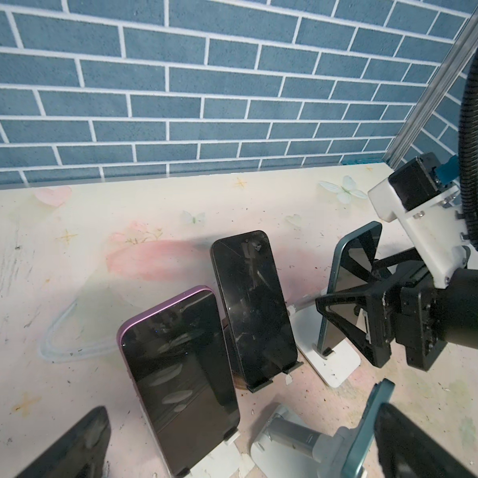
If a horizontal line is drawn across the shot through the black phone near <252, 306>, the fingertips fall below it.
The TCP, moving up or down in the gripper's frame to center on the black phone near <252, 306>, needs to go 8.2 centimeters down.
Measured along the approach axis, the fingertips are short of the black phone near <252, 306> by 17.6 centimeters.
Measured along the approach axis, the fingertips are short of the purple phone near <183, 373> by 8.3 centimeters.
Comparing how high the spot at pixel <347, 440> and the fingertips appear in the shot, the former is lower.
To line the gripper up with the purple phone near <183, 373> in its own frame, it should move 4.0 centimeters left and 7.1 centimeters down.
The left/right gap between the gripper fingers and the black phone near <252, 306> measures 1.7 centimeters right.
